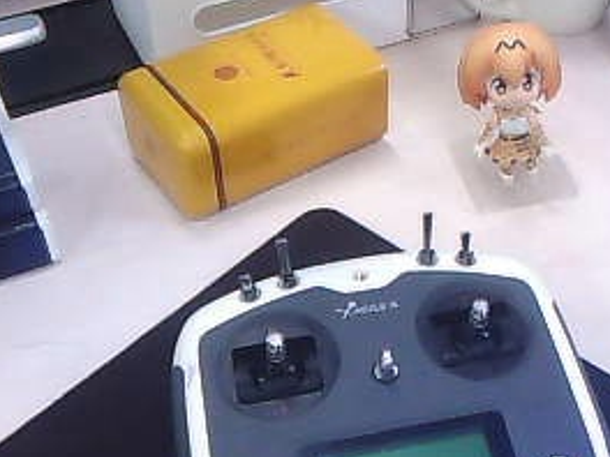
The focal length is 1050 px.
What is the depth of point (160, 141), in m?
0.574
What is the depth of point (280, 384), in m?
0.439
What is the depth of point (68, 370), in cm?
51.3
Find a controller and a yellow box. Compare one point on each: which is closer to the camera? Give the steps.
Controller: at (393, 446), depth ≈ 42.3 cm
Yellow box: at (246, 111), depth ≈ 57.1 cm
Compare the depths: 42.3 < 57.1
Answer: controller
